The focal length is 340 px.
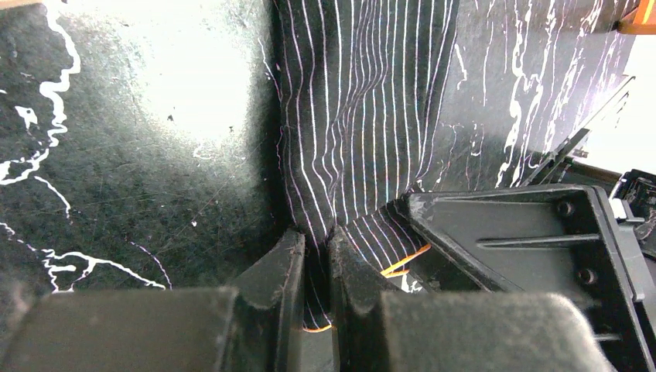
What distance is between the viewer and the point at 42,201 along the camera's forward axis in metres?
0.085

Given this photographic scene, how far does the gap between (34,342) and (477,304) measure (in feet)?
0.138

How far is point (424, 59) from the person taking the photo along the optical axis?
15.5 centimetres

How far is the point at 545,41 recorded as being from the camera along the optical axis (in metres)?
0.264

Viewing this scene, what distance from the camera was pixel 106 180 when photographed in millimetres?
93

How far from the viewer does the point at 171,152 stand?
0.103 metres

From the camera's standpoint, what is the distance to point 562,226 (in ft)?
0.503

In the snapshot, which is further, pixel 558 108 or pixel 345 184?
pixel 558 108

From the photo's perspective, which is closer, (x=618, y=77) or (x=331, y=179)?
(x=331, y=179)

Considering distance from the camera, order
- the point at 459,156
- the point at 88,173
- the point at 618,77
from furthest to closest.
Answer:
the point at 618,77 → the point at 459,156 → the point at 88,173

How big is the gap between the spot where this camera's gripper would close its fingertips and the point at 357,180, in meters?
0.029

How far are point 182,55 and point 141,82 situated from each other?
1.4 centimetres

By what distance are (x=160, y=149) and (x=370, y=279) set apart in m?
0.072

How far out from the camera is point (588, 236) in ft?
0.461

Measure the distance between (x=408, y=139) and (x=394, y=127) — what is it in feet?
0.039

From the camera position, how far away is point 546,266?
0.476 ft

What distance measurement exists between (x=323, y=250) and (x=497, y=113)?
0.642 ft

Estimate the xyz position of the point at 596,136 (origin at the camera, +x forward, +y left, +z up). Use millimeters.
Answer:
(503, -419, 80)

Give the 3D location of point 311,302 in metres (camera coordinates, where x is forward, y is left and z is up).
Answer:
(0.133, 0.004, -0.045)

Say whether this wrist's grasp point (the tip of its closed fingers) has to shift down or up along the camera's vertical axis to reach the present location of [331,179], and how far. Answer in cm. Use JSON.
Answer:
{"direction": "up", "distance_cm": 2.2}

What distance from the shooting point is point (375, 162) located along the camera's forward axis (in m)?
0.156

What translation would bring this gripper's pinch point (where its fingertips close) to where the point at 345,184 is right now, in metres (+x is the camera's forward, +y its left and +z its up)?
(0.001, -0.013, 0.020)

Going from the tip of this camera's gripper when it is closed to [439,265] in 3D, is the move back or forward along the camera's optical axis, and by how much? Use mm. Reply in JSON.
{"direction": "forward", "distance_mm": 20}

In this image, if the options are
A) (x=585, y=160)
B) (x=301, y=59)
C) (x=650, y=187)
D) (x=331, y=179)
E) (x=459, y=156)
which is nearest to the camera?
(x=301, y=59)

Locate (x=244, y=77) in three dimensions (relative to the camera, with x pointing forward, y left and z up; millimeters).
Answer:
(110, 26, 37)

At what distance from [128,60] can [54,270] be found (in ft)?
0.203

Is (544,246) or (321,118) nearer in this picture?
(321,118)
